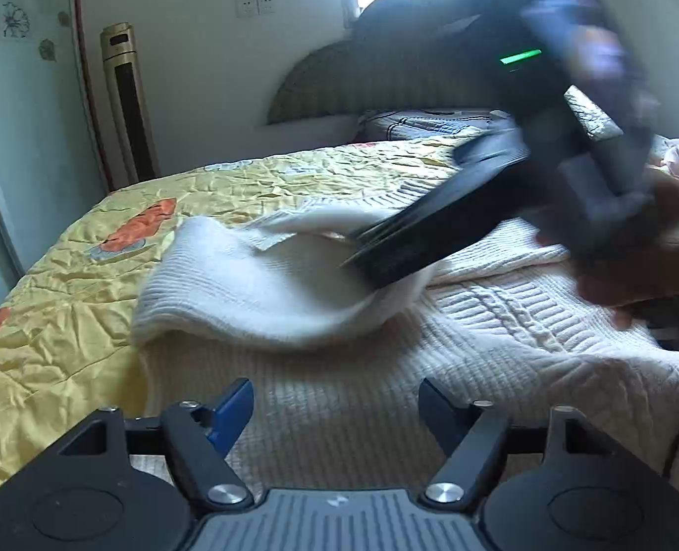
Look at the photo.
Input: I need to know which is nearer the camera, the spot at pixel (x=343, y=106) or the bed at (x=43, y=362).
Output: the bed at (x=43, y=362)
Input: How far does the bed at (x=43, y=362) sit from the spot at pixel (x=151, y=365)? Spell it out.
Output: one hundred thirty-nine millimetres
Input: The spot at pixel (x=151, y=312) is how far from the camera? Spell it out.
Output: one hundred eighty-two millimetres
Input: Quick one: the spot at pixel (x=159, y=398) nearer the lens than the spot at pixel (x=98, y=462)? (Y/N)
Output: N
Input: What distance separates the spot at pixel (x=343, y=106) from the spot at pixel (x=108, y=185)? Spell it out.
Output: one thousand thirty-seven millimetres
